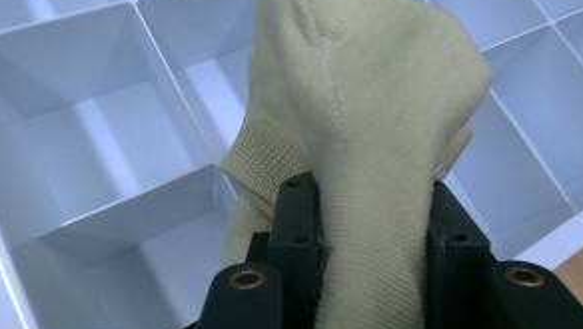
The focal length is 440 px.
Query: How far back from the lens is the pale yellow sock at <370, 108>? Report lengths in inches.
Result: 3.6 in
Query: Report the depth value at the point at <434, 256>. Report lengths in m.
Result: 0.073 m
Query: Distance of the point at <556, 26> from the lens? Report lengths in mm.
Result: 203 mm
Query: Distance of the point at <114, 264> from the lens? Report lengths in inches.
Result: 7.1 in
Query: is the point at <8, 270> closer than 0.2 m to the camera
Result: Yes
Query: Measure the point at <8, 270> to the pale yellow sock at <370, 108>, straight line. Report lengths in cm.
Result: 8.9 cm
